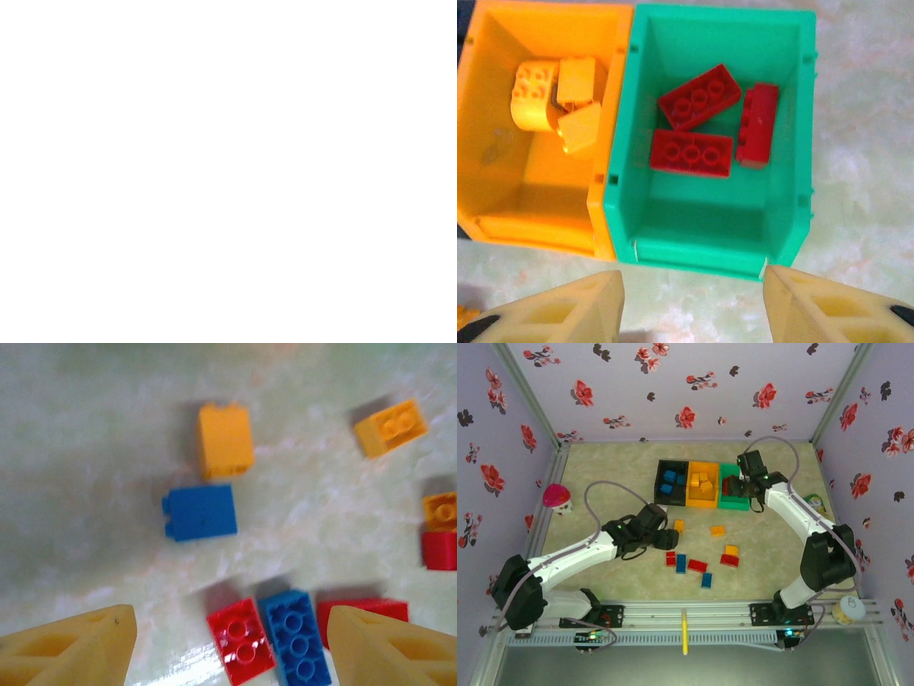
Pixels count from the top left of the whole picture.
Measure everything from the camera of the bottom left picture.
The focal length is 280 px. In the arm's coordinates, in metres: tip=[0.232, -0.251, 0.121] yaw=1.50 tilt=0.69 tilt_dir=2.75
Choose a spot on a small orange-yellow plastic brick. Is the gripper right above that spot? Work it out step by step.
Small orange-yellow plastic brick: pixel (225, 439)
Spot straight below the gripper: (195, 576)
Offset right in the image ≈ 0.013 m
Offset up in the image ≈ 0.087 m
Image right, in the arm's axes = (cos(yaw), sin(yaw)) = (cos(1.50), sin(1.50)) = (0.071, 0.997)
Image up, in the arm's axes = (-sin(yaw), cos(yaw)) = (-0.997, 0.071)
Move = offset right · image right + offset up · image up = 0.013 · (0.071, 0.997) + 0.087 · (-0.997, 0.071) = (-0.086, 0.019) m
New position = tip + move = (0.232, -0.251) + (-0.086, 0.019) = (0.146, -0.232) m
Length of the move = √((-0.086)² + 0.019²) = 0.088 m
Lined up (within 0.02 m)? 0.088 ≥ 0.02, so no
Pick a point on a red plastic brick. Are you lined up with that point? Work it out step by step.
Red plastic brick: pixel (241, 639)
Spot straight below the gripper: (195, 576)
Offset right in the image ≈ 0.029 m
Offset up in the image ≈ -0.039 m
Image right, in the arm's axes = (cos(yaw), sin(yaw)) = (cos(1.50), sin(1.50)) = (0.071, 0.997)
Image up, in the arm's axes = (-sin(yaw), cos(yaw)) = (-0.997, 0.071)
Move = offset right · image right + offset up · image up = 0.029 · (0.071, 0.997) + (-0.039) · (-0.997, 0.071) = (0.041, 0.026) m
New position = tip + move = (0.232, -0.251) + (0.041, 0.026) = (0.273, -0.225) m
Length of the move = √(0.041² + 0.026²) = 0.049 m
Lined up (within 0.02 m)? 0.049 ≥ 0.02, so no
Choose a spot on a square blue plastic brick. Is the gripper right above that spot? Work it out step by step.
Square blue plastic brick: pixel (201, 512)
Spot straight below the gripper: (195, 576)
Offset right in the image ≈ -0.001 m
Offset up in the image ≈ 0.041 m
Image right, in the arm's axes = (cos(yaw), sin(yaw)) = (cos(1.50), sin(1.50)) = (0.071, 0.997)
Image up, in the arm's axes = (-sin(yaw), cos(yaw)) = (-0.997, 0.071)
Move = offset right · image right + offset up · image up = -0.001 · (0.071, 0.997) + 0.041 · (-0.997, 0.071) = (-0.041, 0.002) m
New position = tip + move = (0.232, -0.251) + (-0.041, 0.002) = (0.191, -0.249) m
Length of the move = √((-0.041)² + 0.002²) = 0.041 m
Lined up (within 0.02 m)? 0.041 ≥ 0.02, so no
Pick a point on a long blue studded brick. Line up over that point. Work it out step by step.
Long blue studded brick: pixel (296, 635)
Spot straight below the gripper: (195, 576)
Offset right in the image ≈ 0.066 m
Offset up in the image ≈ -0.037 m
Image right, in the arm's axes = (cos(yaw), sin(yaw)) = (cos(1.50), sin(1.50)) = (0.071, 0.997)
Image up, in the arm's axes = (-sin(yaw), cos(yaw)) = (-0.997, 0.071)
Move = offset right · image right + offset up · image up = 0.066 · (0.071, 0.997) + (-0.037) · (-0.997, 0.071) = (0.042, 0.063) m
New position = tip + move = (0.232, -0.251) + (0.042, 0.063) = (0.274, -0.188) m
Length of the move = √(0.042² + 0.063²) = 0.076 m
Already lined up (within 0.02 m)? 0.076 ≥ 0.02, so no
